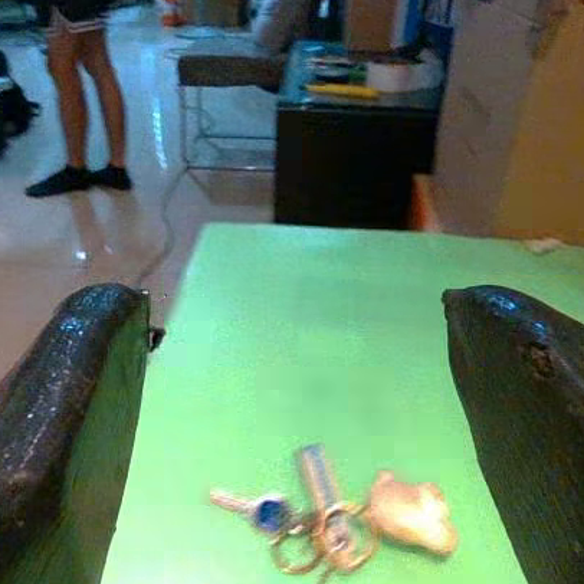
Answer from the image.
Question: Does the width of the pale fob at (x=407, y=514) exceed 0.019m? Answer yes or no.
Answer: Yes.

